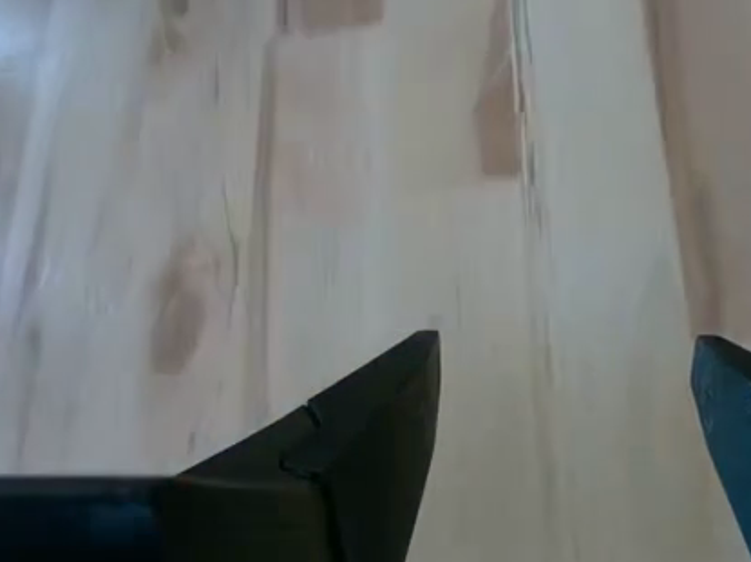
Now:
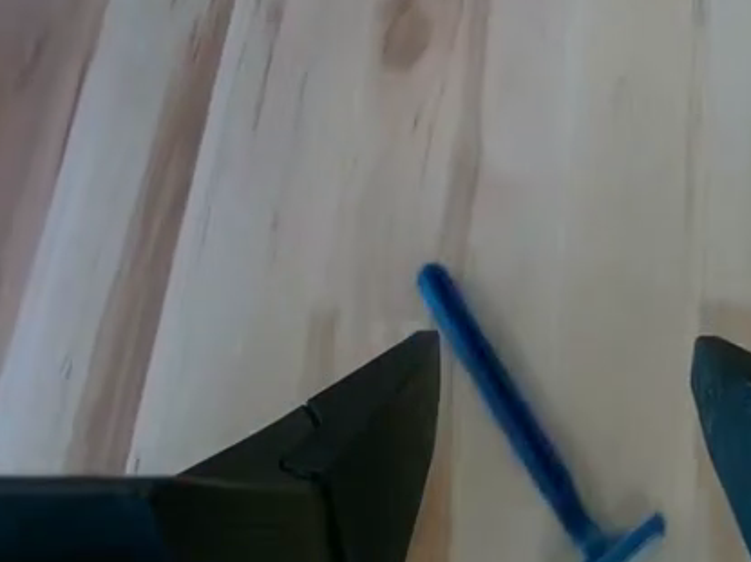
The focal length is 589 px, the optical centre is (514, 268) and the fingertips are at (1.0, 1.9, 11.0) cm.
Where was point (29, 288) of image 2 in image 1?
out of view
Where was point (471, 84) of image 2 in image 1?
[253, 372]
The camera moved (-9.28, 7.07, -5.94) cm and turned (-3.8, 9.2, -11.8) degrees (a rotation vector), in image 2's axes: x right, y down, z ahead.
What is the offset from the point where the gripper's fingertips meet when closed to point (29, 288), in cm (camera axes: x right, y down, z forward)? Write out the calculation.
Same point in image 1: out of view, so can't triangulate
Estimated depth ≈ 19.2 cm
Right of the camera ≈ -16.1 cm
Down from the camera ≈ 0.6 cm
From the fingertips = (right, down, depth) - fingertips = (-16.1, 0.6, 19.2) - (1.0, 1.9, 11.0) = (-17.1, -1.3, 8.2) cm
Between the fingers? no
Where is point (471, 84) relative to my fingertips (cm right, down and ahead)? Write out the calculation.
Same point in image 1: (253, 372)
Lens distortion: small
Corrected for the turn = (253, 372) rotated by (3.8, -9.2, 11.8) degrees = (119, 270)
Shift in x = 119 - 471 = -352 px
Pixels from centre = 119 - 514 = -395 px
Depth = (focal length × move right - pixels from centre × move ahead) / shift = (589 × (-9.28) - (-395) × (-5.94)) / (-352) = (-5465.92 - 2346.3) / (-352) = -7812.22 / (-352) = 22.2 cm
Right of the camera = (x - centre x) × depth / focal length = (471 - 514) × 22.2 / 589 = -1.6 cm
Down from the camera = (y - centre y) × depth / focal length = (84 - 268) × 22.2 / 589 = -6.9 cm
From the fingertips = (right, down, depth) - fingertips = (-1.6, -6.9, 22.2) - (1.0, 1.9, 11.0) = (-2.6, -8.8, 11.2) cm
Between the fingers? no
